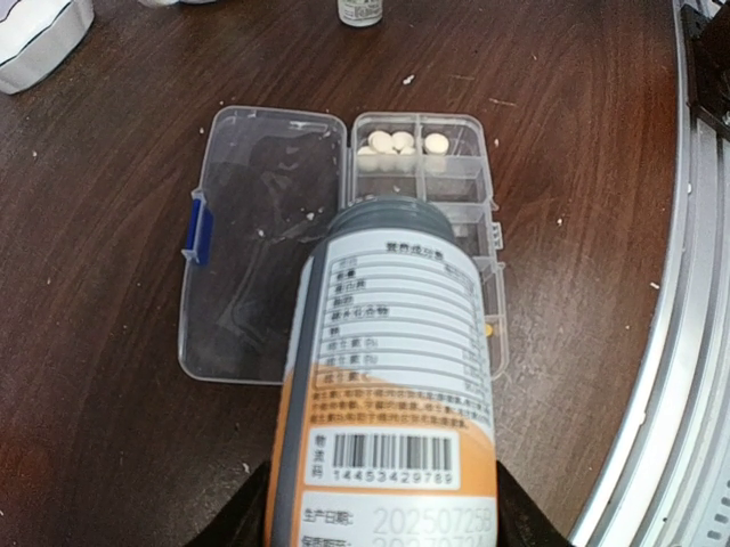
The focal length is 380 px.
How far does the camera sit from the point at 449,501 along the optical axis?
2.29 inches

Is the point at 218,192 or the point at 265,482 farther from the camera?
the point at 218,192

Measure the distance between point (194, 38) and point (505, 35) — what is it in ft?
0.728

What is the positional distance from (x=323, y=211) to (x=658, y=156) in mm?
219

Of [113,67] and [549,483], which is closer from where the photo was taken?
[549,483]

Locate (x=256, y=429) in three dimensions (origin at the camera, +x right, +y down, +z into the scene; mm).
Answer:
(-53, 64, 157)

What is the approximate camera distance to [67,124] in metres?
0.202

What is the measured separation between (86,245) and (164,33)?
176 millimetres

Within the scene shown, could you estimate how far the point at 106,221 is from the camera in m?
0.182

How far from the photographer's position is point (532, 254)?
178mm

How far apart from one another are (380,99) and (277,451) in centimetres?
19.1

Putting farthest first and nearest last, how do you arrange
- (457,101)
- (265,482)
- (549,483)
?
(457,101), (549,483), (265,482)

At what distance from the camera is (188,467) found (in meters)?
0.152

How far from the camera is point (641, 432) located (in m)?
0.155

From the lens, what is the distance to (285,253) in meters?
0.175

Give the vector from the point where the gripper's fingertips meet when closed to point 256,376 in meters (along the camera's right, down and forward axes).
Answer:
(-0.054, -0.013, 0.069)

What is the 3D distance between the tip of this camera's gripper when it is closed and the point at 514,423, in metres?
0.090

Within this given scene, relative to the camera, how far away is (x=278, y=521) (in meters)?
0.061

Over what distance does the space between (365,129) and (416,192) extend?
43 mm

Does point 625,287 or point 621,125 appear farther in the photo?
point 621,125

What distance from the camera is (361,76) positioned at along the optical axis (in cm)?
20.5

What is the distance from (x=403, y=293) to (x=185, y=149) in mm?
179

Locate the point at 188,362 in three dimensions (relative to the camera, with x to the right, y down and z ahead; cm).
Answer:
(-8.7, 3.6, 16.2)

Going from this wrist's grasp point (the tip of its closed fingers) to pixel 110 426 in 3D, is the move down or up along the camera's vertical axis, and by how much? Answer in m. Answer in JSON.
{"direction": "down", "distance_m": 0.019}

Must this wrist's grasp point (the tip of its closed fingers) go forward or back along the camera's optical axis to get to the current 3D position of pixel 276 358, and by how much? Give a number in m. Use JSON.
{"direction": "forward", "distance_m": 0.071}

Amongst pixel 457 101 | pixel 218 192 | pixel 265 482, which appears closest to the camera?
pixel 265 482

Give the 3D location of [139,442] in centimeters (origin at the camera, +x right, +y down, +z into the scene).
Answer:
(-11.5, 7.7, 15.3)
